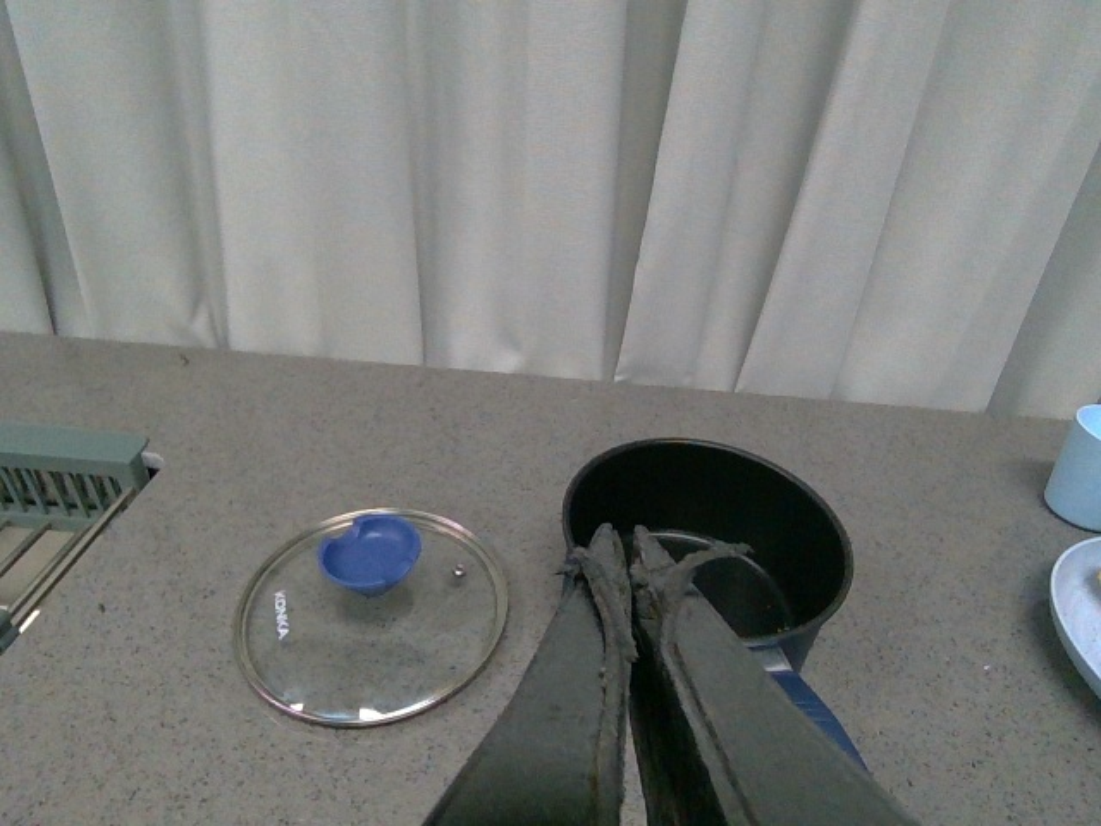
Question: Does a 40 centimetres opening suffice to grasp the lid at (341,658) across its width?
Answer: Yes

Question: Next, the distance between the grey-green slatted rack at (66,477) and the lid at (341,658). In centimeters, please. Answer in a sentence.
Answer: The real-world distance between the grey-green slatted rack at (66,477) and the lid at (341,658) is approximately 33.9 centimetres.

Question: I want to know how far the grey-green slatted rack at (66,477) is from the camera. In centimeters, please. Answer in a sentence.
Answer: The depth of the grey-green slatted rack at (66,477) is 57.3 centimetres.

